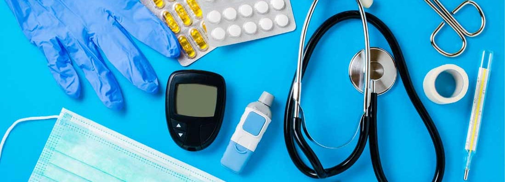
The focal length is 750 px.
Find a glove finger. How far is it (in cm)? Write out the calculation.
Position in the image: (96, 72)
Opposite edges: (69, 35), (121, 108)
Apparent size = sqrt((121 - 69)**2 + (108 - 35)**2) = 90 px
Real size ~ 8.8 cm
Depth = focal length * real size / apparent size = 750 * 8.8 / 90 = 73.3 cm
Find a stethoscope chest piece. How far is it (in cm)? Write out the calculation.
Position in the image: (377, 71)
Opposite edges: (348, 70), (396, 71)
Apparent size = sqrt((396 - 348)**2 + (71 - 70)**2) = 48 px
Real size ~ 4.7 cm
Depth = focal length * real size / apparent size = 750 * 4.7 / 48 = 73.4 cm
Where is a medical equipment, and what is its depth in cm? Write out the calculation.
Position in the image: (248, 133)
Opposite edges: (229, 168), (269, 93)
Apparent size = sqrt((269 - 229)**2 + (168 - 93)**2) = 85 px
Real size ~ 8.1 cm
Depth = focal length * real size / apparent size = 750 * 8.1 / 85 = 71.5 cm
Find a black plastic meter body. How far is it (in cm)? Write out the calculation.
Position in the image: (194, 107)
Opposite edges: (191, 150), (197, 70)
Apparent size = sqrt((197 - 191)**2 + (150 - 70)**2) = 80 px
Real size ~ 7.8 cm
Depth = focal length * real size / apparent size = 750 * 7.8 / 80 = 73.1 cm
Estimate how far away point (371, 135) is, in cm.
71.1
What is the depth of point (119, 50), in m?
0.735
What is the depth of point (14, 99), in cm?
75.3
